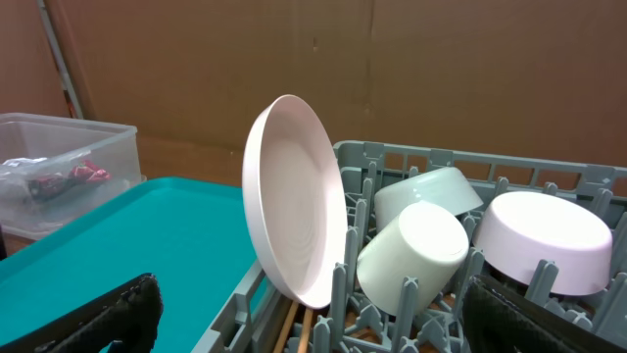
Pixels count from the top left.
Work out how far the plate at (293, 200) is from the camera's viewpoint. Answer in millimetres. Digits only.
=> 300
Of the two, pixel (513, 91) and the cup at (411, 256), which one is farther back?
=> pixel (513, 91)
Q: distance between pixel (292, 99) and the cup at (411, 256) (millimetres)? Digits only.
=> 161
